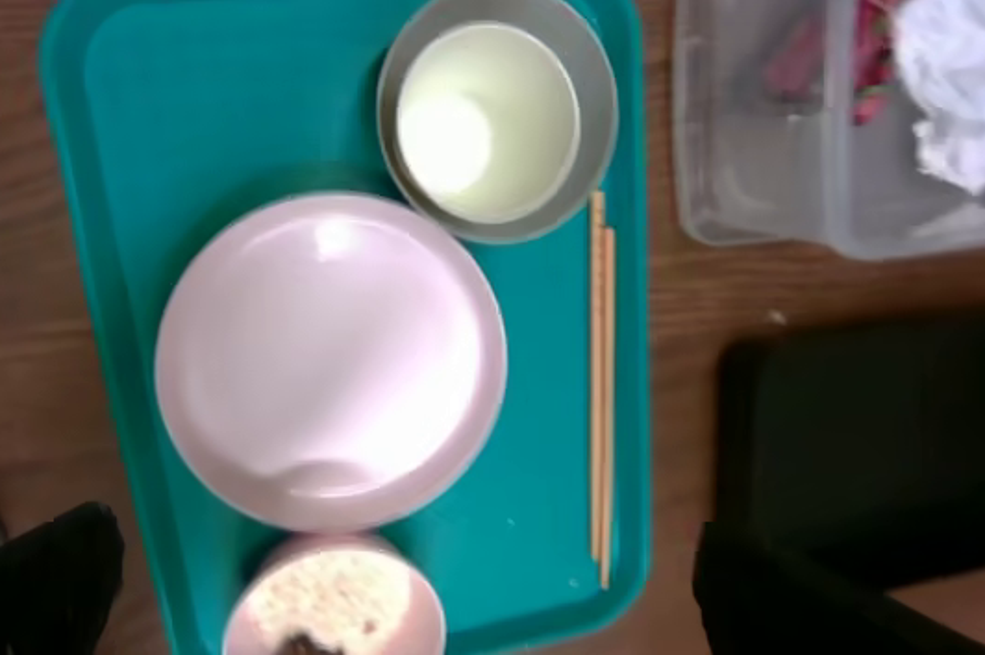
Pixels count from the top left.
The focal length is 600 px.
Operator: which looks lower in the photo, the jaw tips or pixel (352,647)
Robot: pixel (352,647)
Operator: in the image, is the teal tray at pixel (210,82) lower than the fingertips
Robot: no
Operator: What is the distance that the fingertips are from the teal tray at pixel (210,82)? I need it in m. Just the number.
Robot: 0.274
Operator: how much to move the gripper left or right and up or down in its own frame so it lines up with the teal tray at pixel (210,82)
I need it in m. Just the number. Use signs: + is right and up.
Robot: -0.100, 0.049
